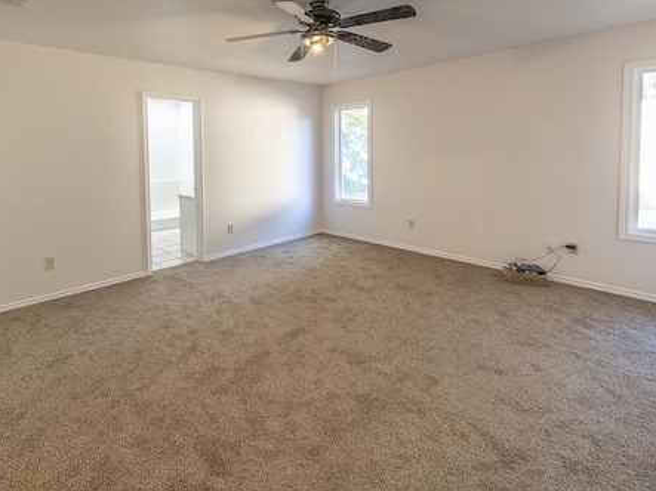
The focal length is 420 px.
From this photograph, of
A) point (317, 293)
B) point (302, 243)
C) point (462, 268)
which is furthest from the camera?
point (302, 243)

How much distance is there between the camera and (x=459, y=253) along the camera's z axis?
532 cm

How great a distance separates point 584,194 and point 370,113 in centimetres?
305

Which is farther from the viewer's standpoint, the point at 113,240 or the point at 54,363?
the point at 113,240

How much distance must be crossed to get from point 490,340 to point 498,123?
2736 millimetres

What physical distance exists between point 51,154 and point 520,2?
4.30 metres

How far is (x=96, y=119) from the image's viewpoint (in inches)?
169

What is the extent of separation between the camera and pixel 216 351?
2996mm

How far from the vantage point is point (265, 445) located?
2026 mm

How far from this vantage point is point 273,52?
14.2 ft

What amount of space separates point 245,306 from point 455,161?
3141mm

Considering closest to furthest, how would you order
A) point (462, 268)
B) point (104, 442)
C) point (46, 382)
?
point (104, 442), point (46, 382), point (462, 268)

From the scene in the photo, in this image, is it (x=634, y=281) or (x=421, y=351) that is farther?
(x=634, y=281)

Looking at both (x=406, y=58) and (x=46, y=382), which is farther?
(x=406, y=58)

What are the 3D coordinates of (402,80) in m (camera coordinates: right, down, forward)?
(0.99, -2.22, 5.57)

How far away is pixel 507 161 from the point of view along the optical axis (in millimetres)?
4712

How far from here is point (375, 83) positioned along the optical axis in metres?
5.91

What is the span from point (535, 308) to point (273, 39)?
341 cm

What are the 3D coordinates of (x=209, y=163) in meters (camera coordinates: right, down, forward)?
(-1.53, -1.07, 5.40)

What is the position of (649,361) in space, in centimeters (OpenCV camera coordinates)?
(213, 77, 279)

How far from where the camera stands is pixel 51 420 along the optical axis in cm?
223

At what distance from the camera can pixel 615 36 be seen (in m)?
3.76

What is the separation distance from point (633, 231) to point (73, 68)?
18.3 feet
